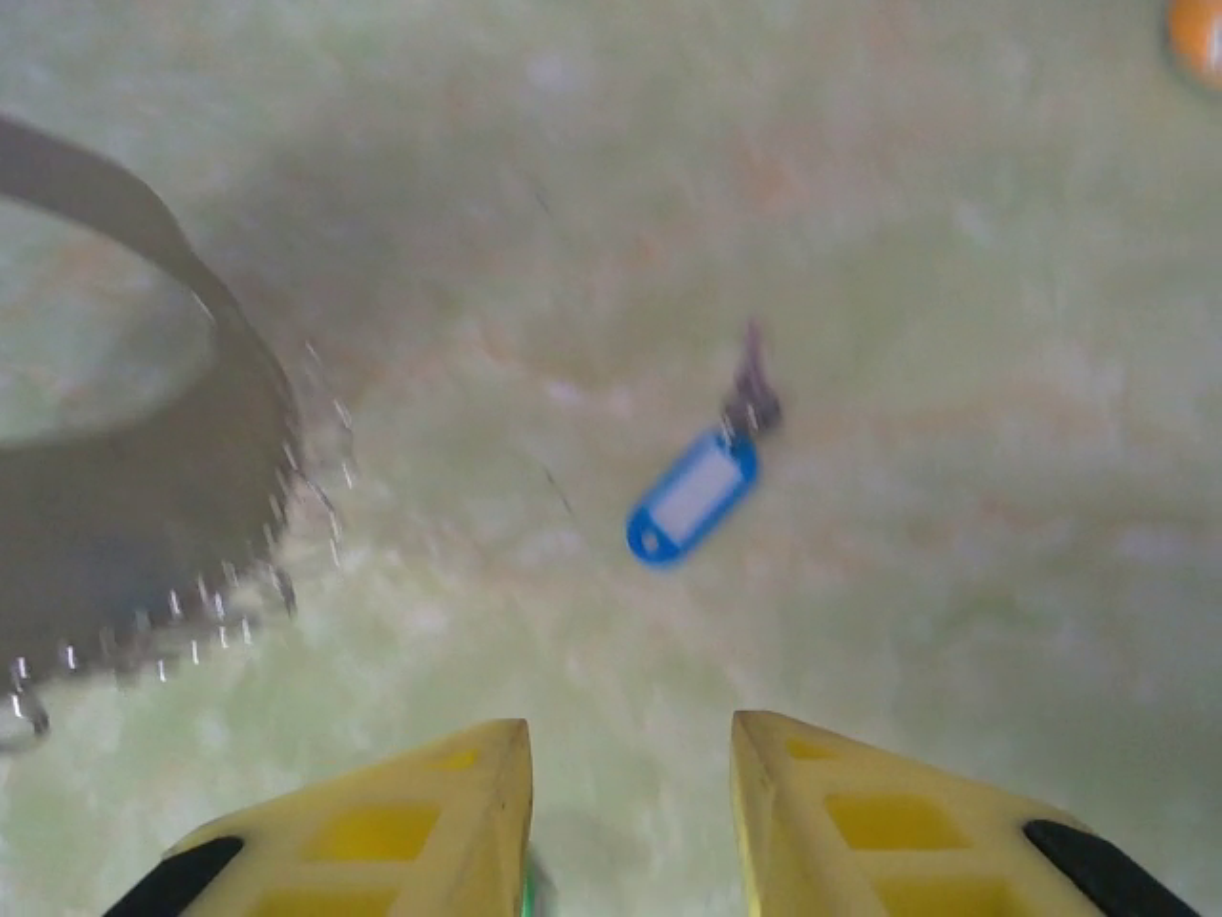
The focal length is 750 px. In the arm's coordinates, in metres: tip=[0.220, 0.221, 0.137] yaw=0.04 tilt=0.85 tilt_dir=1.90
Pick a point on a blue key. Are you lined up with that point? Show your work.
Blue key: at (692, 497)
Where the gripper would land if it went straight down: (773, 748)
Gap right in the picture ≈ -0.017 m
Gap up in the picture ≈ 0.073 m
Picture right, in the arm's axes = (cos(yaw), sin(yaw)) = (cos(0.04), sin(0.04)) = (0.999, 0.040)
Picture up, in the arm's axes = (-sin(yaw), cos(yaw)) = (-0.040, 0.999)
Move = gap right × picture right + gap up × picture up = -0.017 × (0.999, 0.040) + 0.073 × (-0.040, 0.999) = (-0.020, 0.072) m
Target = tip + move = (0.220, 0.221) + (-0.020, 0.072) = (0.200, 0.293) m
Distance to move = √((-0.020)² + 0.072²) = 0.075 m
Lined up (within 0.02 m)? 0.075 ≥ 0.02, so no
